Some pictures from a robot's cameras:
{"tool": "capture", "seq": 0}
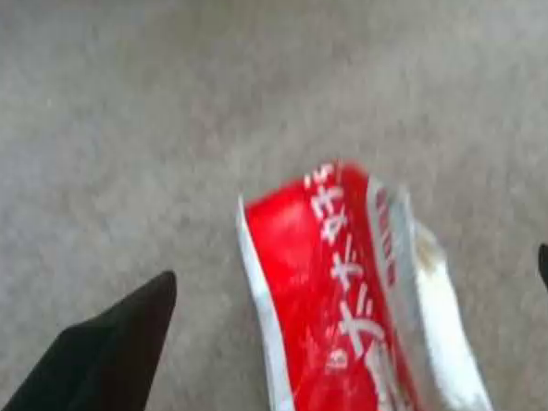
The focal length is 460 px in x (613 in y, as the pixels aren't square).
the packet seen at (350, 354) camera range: 18 cm
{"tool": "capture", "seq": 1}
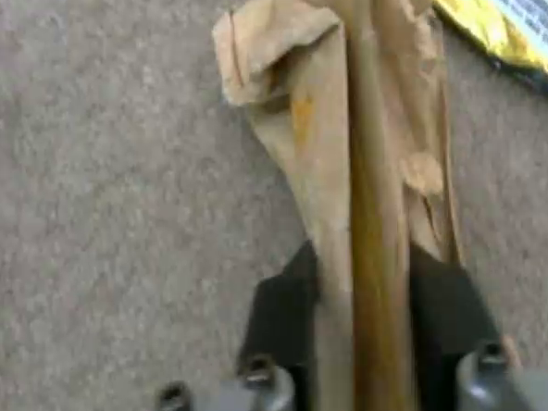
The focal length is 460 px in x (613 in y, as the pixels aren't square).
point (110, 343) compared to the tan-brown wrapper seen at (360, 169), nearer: the tan-brown wrapper seen at (360, 169)
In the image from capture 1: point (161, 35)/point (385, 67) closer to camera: point (385, 67)
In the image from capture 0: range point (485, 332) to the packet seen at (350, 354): 7 cm
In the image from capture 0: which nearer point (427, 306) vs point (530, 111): point (427, 306)
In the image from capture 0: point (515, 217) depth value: 22 cm
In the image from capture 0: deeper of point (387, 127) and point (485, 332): point (387, 127)
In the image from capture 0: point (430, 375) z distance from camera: 13 cm
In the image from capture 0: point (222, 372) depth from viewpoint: 20 cm
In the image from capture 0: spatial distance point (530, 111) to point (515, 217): 6 cm
